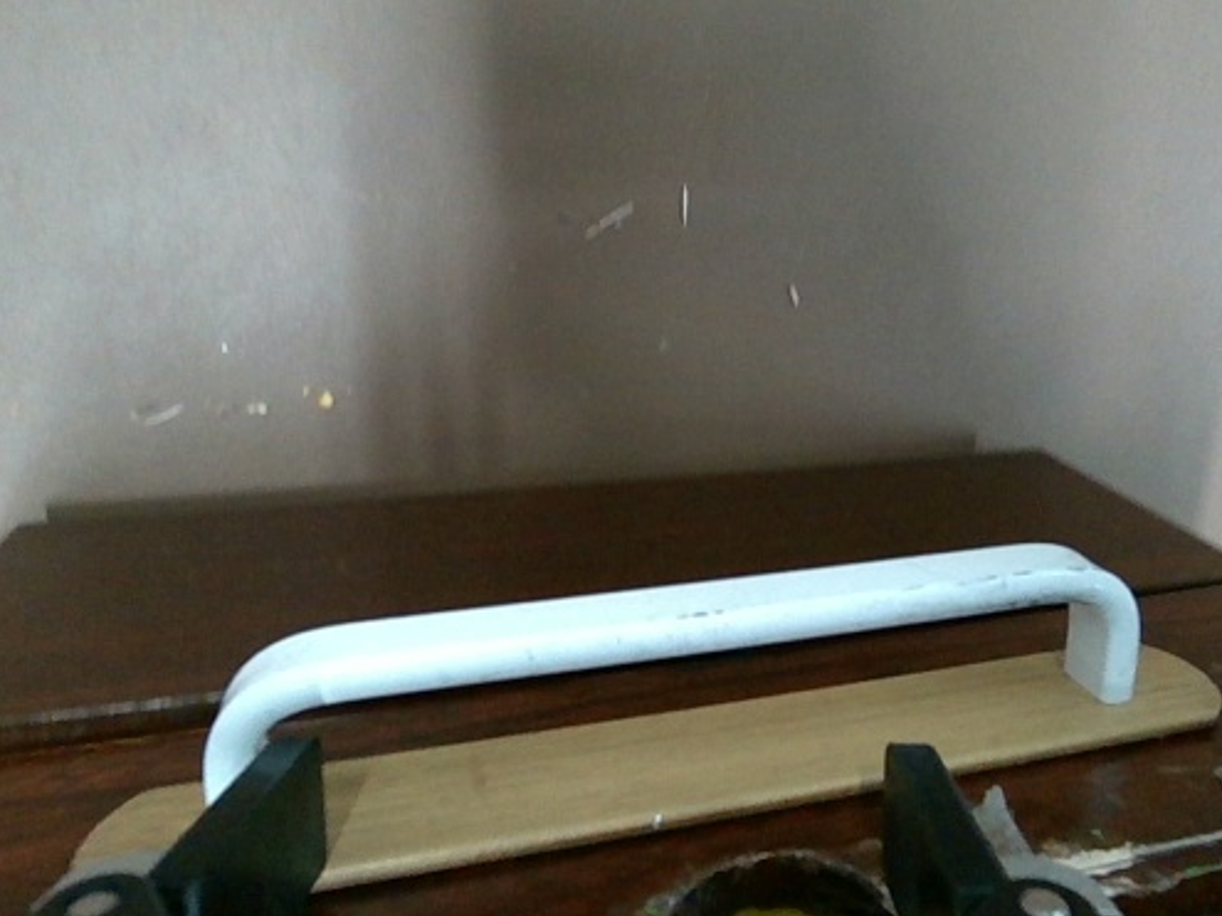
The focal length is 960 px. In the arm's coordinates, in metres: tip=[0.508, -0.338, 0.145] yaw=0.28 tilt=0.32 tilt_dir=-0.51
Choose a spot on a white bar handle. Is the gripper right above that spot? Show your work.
White bar handle: pixel (685, 630)
Spot straight below the gripper: (604, 767)
Gap right in the image ≈ 0.014 m
Gap up in the image ≈ 0.025 m
Image right, in the arm's axes = (cos(yaw), sin(yaw)) = (cos(0.28), sin(0.28)) = (0.961, 0.276)
Image up, in the arm's axes = (-sin(yaw), cos(yaw)) = (-0.276, 0.961)
Move = gap right * image right + gap up * image up = 0.014 * (0.961, 0.276) + 0.025 * (-0.276, 0.961) = (0.007, 0.028) m
New position = tip + move = (0.508, -0.338) + (0.007, 0.028) = (0.515, -0.310) m
Length of the move = sqrt(0.007^2 + 0.028^2) = 0.029 m
Lined up (within 0.02 m)? 0.029 >= 0.02, so no
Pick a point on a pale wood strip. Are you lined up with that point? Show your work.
Pale wood strip: pixel (704, 764)
Spot straight below the gripper: (604, 767)
Gap right in the image ≈ 0.017 m
Gap up in the image ≈ -0.001 m
Image right, in the arm's axes = (cos(yaw), sin(yaw)) = (cos(0.28), sin(0.28)) = (0.961, 0.276)
Image up, in the arm's axes = (-sin(yaw), cos(yaw)) = (-0.276, 0.961)
Move = gap right * image right + gap up * image up = 0.017 * (0.961, 0.276) + (-0.001) * (-0.276, 0.961) = (0.017, 0.004) m
New position = tip + move = (0.508, -0.338) + (0.017, 0.004) = (0.525, -0.334) m
Length of the move = sqrt(0.017^2 + 0.004^2) = 0.017 m
Lined up (within 0.02 m)? 0.017 < 0.02, so yes
